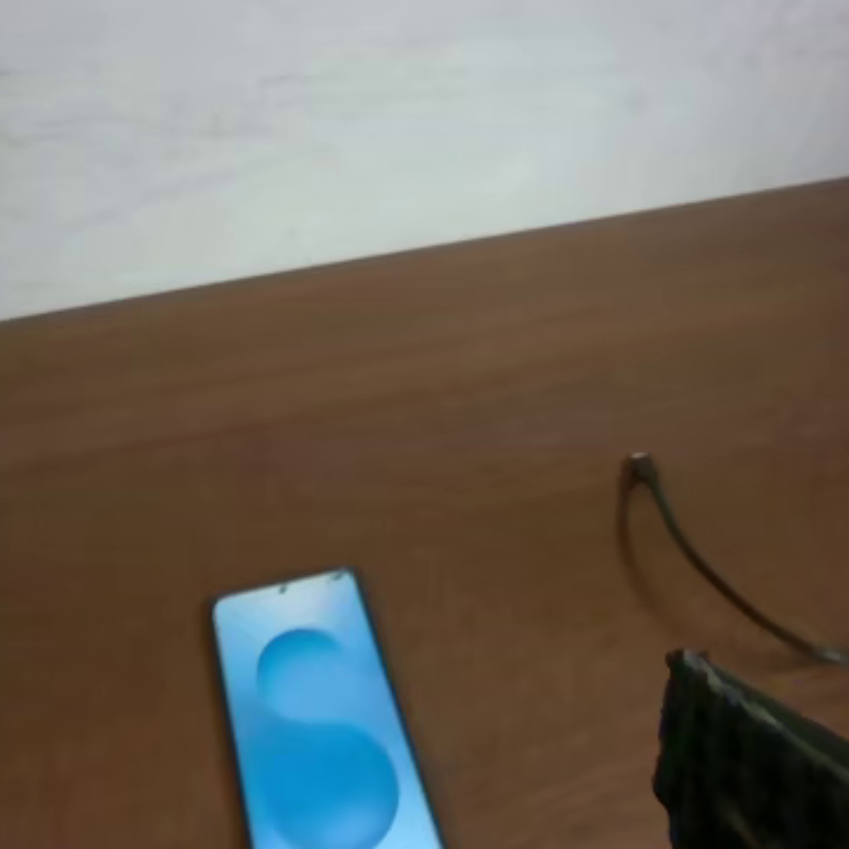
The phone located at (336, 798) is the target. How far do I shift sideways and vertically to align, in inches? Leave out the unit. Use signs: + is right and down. (0.4, 8.2)
